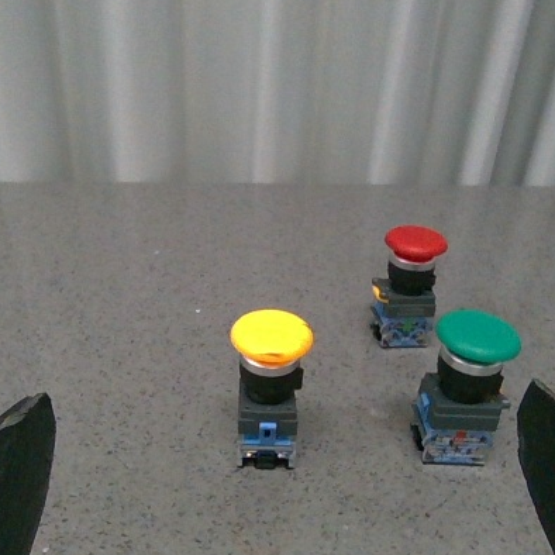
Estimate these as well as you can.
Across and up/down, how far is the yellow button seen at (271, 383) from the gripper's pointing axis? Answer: Right by 1.3cm, then down by 10.0cm.
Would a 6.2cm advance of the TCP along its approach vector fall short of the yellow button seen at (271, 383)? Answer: Yes.
